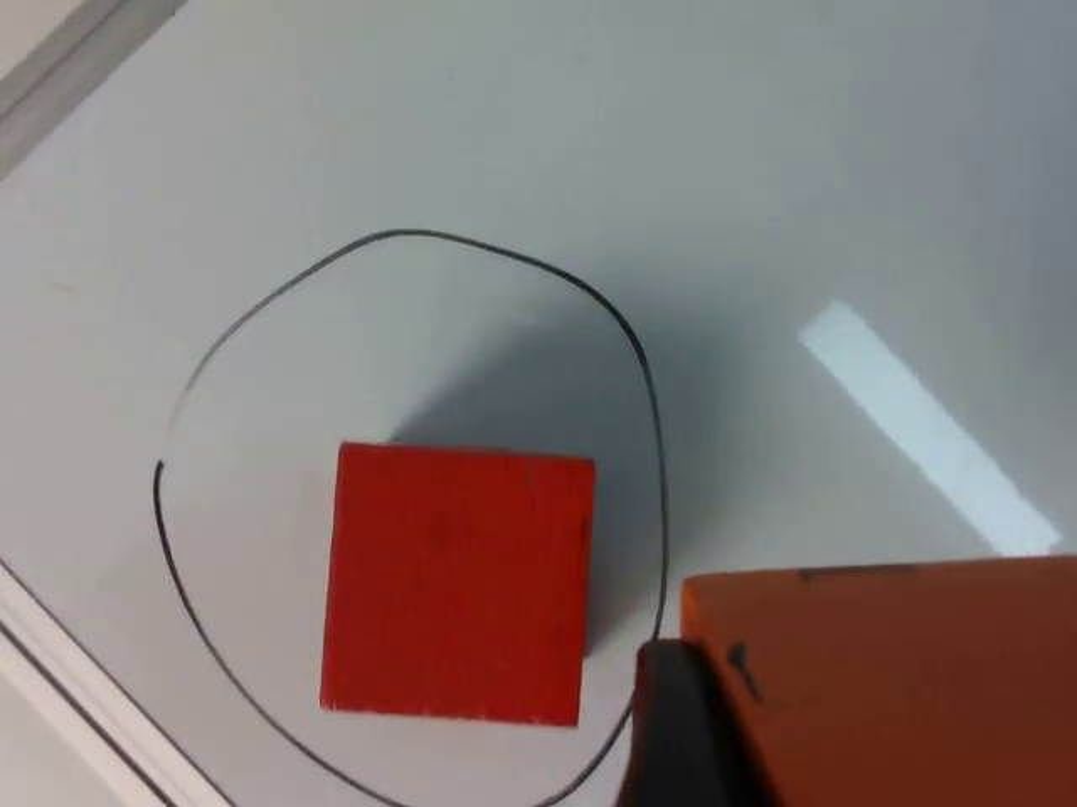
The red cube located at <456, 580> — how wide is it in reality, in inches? 2 inches
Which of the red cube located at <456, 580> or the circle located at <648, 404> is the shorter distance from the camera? The red cube
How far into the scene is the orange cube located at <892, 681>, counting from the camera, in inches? 4 inches
